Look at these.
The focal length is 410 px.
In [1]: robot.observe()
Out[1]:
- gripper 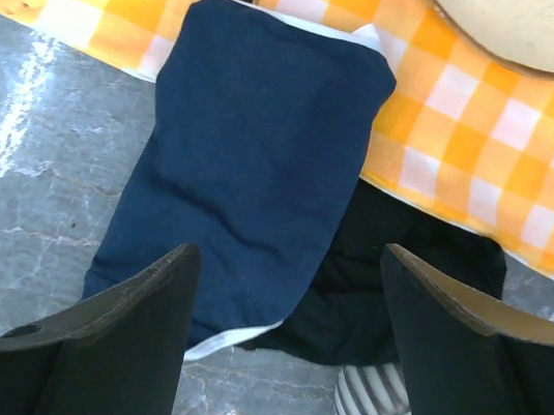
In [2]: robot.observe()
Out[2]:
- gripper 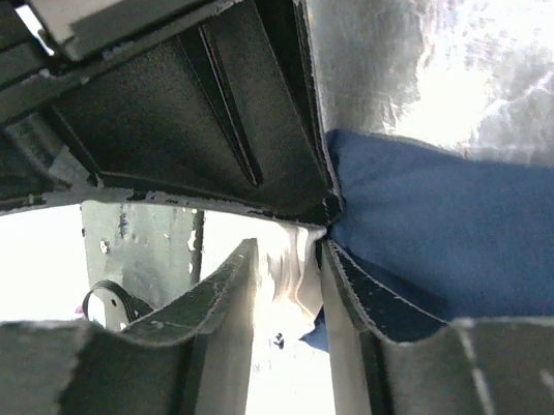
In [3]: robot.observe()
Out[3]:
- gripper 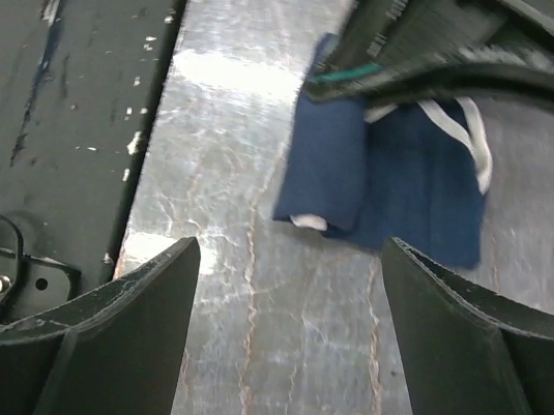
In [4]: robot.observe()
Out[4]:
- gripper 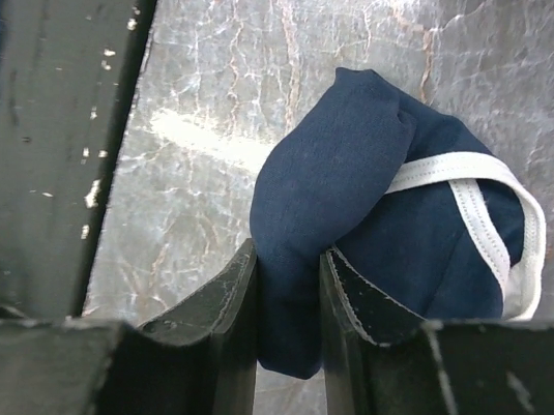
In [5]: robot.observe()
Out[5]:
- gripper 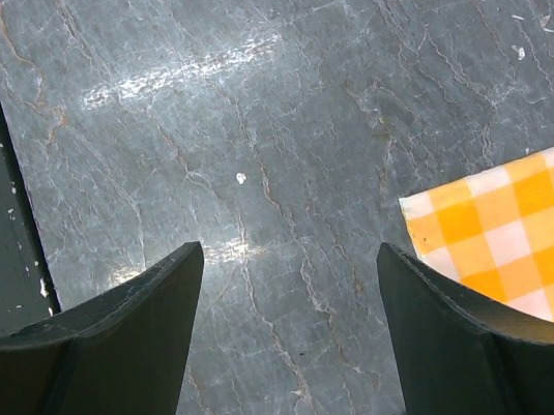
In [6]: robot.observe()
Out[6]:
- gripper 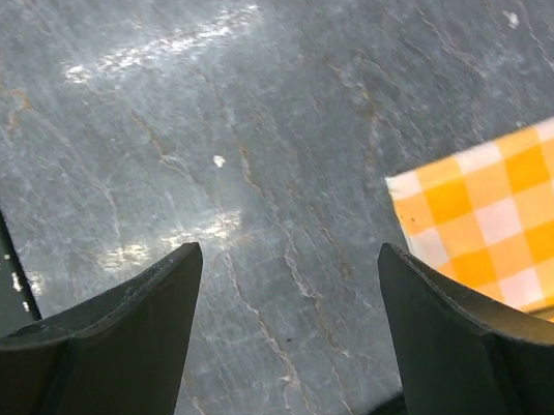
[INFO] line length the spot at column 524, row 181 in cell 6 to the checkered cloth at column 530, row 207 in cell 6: 18 mm
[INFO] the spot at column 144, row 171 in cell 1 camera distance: 225 mm
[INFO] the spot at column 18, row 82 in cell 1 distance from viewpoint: 213 mm
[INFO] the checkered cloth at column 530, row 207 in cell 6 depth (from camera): 250 mm
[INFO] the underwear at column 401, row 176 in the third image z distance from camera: 215 mm
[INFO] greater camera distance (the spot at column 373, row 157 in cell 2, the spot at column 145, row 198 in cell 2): the spot at column 373, row 157 in cell 2
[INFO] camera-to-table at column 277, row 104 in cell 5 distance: 270 mm
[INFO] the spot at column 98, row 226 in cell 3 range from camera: 221 mm
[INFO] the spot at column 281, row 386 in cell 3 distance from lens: 219 mm
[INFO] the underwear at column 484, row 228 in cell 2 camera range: 112 mm
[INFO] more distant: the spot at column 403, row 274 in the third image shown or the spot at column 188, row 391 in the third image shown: the spot at column 188, row 391 in the third image shown
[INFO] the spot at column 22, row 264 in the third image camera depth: 216 mm
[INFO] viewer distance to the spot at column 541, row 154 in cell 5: 255 mm
